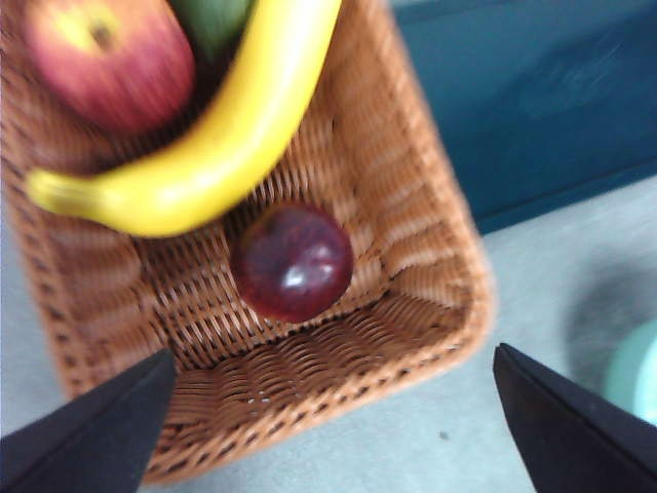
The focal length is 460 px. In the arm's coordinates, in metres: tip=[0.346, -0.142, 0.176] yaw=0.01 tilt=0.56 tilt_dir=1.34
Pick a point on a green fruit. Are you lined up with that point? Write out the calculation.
Green fruit: pixel (213, 23)
Going straight down, the gripper lands at: (304, 346)
Gap right in the image ~ -0.048 m
Gap up in the image ~ 0.158 m
Image right, in the arm's axes = (cos(yaw), sin(yaw)) = (cos(0.01), sin(0.01)) = (1.000, 0.010)
Image up, in the arm's axes = (-sin(yaw), cos(yaw)) = (-0.010, 1.000)
Move = gap right * image right + gap up * image up = -0.048 * (1.000, 0.010) + 0.158 * (-0.010, 1.000) = (-0.050, 0.158) m
Goal = tip + move = (0.346, -0.142) + (-0.050, 0.158) = (0.296, 0.016) m
Length of the move = sqrt((-0.050)**2 + 0.158**2) = 0.166 m
Lined up (within 0.02 m)? 0.166 >= 0.02, so no
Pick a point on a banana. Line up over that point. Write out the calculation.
Banana: pixel (167, 192)
Going straight down, the gripper lands at: (304, 346)
Gap right in the image ~ -0.065 m
Gap up in the image ~ 0.072 m
Image right, in the arm's axes = (cos(yaw), sin(yaw)) = (cos(0.01), sin(0.01)) = (1.000, 0.010)
Image up, in the arm's axes = (-sin(yaw), cos(yaw)) = (-0.010, 1.000)
Move = gap right * image right + gap up * image up = -0.065 * (1.000, 0.010) + 0.072 * (-0.010, 1.000) = (-0.066, 0.071) m
Goal = tip + move = (0.346, -0.142) + (-0.066, 0.071) = (0.280, -0.071) m
Length of the move = sqrt((-0.066)**2 + 0.071**2) = 0.097 m
Lined up before moving (within 0.02 m)? 0.097 >= 0.02, so no
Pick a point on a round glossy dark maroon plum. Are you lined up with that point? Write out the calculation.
Round glossy dark maroon plum: pixel (293, 259)
Going straight down, the gripper lands at: (304, 346)
Gap right in the image ~ -0.009 m
Gap up in the image ~ 0.040 m
Image right, in the arm's axes = (cos(yaw), sin(yaw)) = (cos(0.01), sin(0.01)) = (1.000, 0.010)
Image up, in the arm's axes = (-sin(yaw), cos(yaw)) = (-0.010, 1.000)
Move = gap right * image right + gap up * image up = -0.009 * (1.000, 0.010) + 0.040 * (-0.010, 1.000) = (-0.009, 0.040) m
Goal = tip + move = (0.346, -0.142) + (-0.009, 0.040) = (0.337, -0.102) m
Length of the move = sqrt((-0.009)**2 + 0.040**2) = 0.041 m
Lined up (within 0.02 m)? 0.041 >= 0.02, so no
